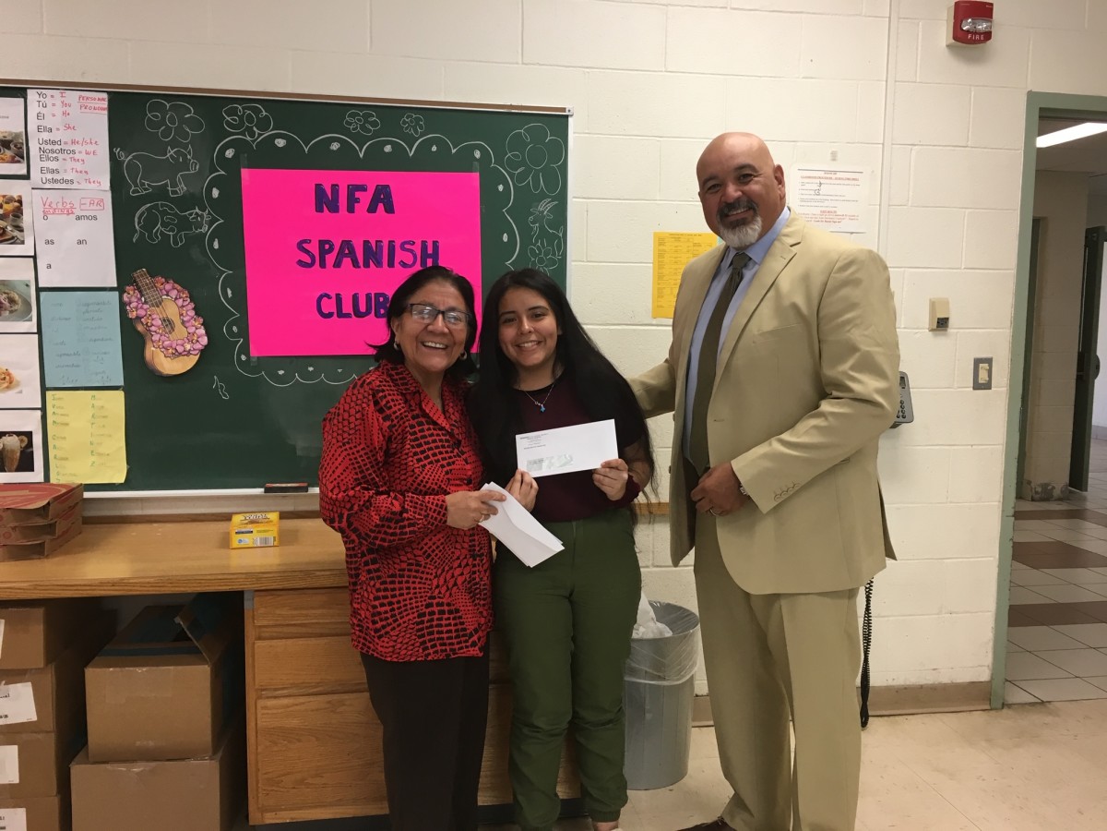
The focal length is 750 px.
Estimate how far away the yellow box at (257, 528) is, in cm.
215.4
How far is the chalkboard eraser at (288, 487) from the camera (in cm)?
239.6
